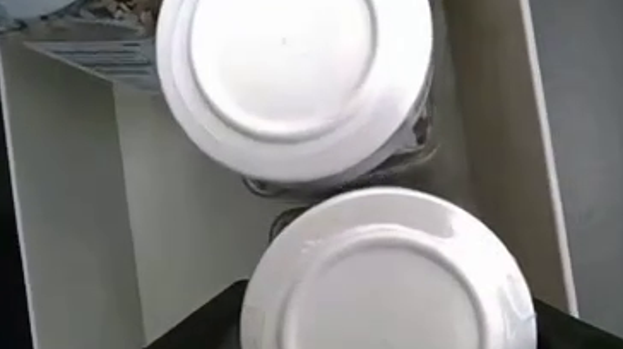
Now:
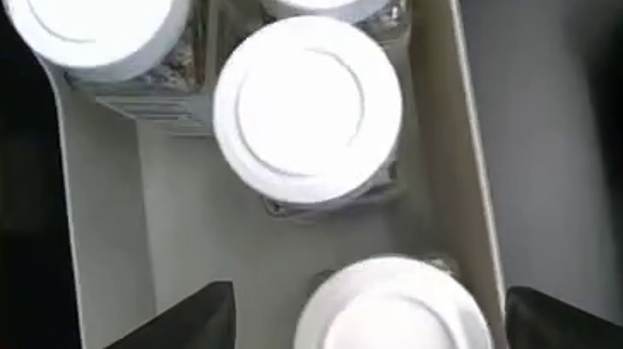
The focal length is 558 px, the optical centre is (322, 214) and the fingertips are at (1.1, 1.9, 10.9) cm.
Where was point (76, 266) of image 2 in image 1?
[23, 260]
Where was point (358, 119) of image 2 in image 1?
[368, 53]
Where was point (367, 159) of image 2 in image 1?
[383, 113]
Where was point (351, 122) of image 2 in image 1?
[358, 57]
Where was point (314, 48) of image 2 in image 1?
out of view
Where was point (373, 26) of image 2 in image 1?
out of view
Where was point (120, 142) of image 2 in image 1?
[91, 108]
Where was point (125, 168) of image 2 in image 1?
[103, 141]
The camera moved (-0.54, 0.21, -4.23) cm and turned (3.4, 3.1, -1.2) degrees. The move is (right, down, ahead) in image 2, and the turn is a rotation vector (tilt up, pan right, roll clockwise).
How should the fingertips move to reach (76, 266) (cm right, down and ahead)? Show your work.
In image 1: (23, 260)
Lens distortion: small
With the camera's turn undone = (23, 260) rotated by (-3.4, -3.1, 1.2) degrees = (-20, 289)
Parallax in x = -20 − 76 = -96 px
Pixels from centre = -20 − 322 = -342 px
Depth = (focal length × move right − pixels from centre × move ahead) ÷ parallax = (558 × (-0.54) − (-342) × (-4.23)) ÷ (-96) = (-301.32 − 1446.66) ÷ (-96) = -1747.98 ÷ (-96) = 18.2 cm
Right of the camera = (x − centre x) × depth ÷ focal length = (76 − 322) × 18.2 ÷ 558 = -8.0 cm
Down from the camera = (y − centre y) × depth ÷ focal length = (266 − 214) × 18.2 ÷ 558 = 1.7 cm
From the fingertips = (right, down, depth) − fingertips = (-8.0, 1.7, 18.2) − (1.1, 1.9, 10.9) = (-9.1, -0.2, 7.3) cm
Between the fingers? no
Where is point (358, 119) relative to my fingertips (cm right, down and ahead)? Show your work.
In image 1: (368, 53)
Lens distortion: small
With the camera's turn undone = (368, 53) rotated by (-3.4, -3.1, 1.2) degrees = (340, 89)
Parallax in y = 89 − 119 = -30 px
Pixels from centre = 89 − 214 = -125 px
Depth = (focal length × move down − pixels from centre × move ahead) ÷ parallax = (558 × 0.21 − (-125) × (-4.23)) ÷ (-30) = (117.18 − 528.75) ÷ (-30) = -411.57 ÷ (-30) = 13.7 cm
Right of the camera = (x − centre x) × depth ÷ focal length = (358 − 322) × 13.7 ÷ 558 = 0.9 cm
Down from the camera = (y − centre y) × depth ÷ focal length = (119 − 214) × 13.7 ÷ 558 = -2.3 cm
From the fingertips = (right, down, depth) − fingertips = (0.9, -2.3, 13.7) − (1.1, 1.9, 10.9) = (-0.2, -4.2, 2.8) cm
Between the fingers? no
